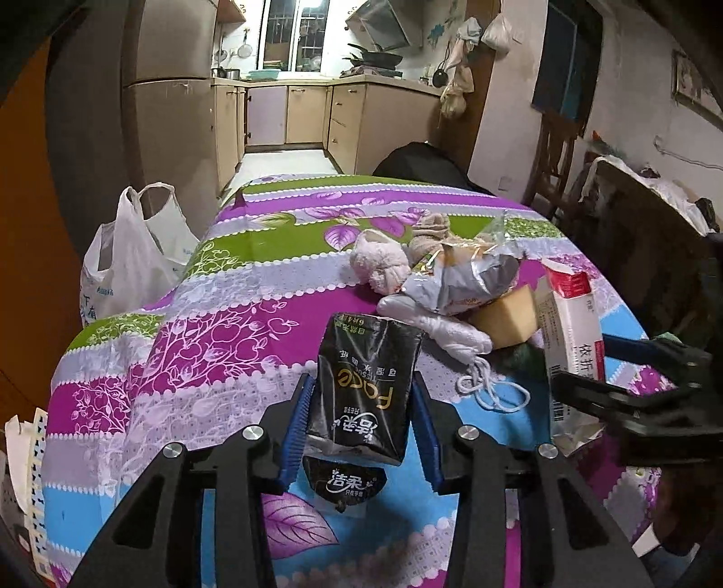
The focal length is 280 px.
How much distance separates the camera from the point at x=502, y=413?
The depth is 0.157 m.
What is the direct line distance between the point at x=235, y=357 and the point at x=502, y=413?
Close to 0.178 m.
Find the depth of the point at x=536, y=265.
The camera is 0.308 m from the point at x=536, y=265.
